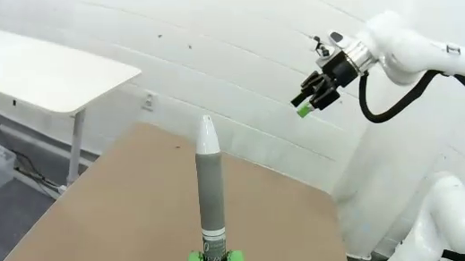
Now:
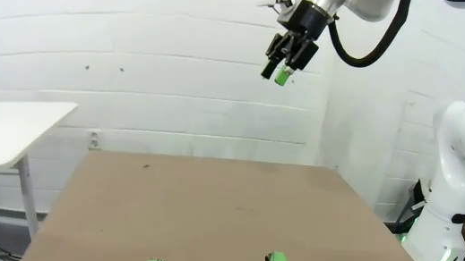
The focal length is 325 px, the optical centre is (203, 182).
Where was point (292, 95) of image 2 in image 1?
[336, 114]
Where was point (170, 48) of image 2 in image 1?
[238, 41]
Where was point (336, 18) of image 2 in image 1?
[366, 74]
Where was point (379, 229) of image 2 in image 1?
[338, 257]
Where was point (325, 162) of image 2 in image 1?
[348, 184]
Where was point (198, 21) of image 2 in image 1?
[269, 24]
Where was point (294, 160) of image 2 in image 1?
[320, 173]
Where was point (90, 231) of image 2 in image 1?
[118, 187]
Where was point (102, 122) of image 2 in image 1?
[159, 88]
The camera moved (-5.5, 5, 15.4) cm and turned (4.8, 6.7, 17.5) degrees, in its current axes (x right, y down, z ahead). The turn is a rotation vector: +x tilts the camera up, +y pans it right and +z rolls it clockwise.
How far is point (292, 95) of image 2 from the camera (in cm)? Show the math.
Match in image 1: (336, 114)
Lens distortion: too large to triangulate
Depth ≈ 160.9 cm
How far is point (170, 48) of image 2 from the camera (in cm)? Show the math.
Match in image 1: (238, 41)
Lens distortion: too large to triangulate
Depth ≈ 146.9 cm
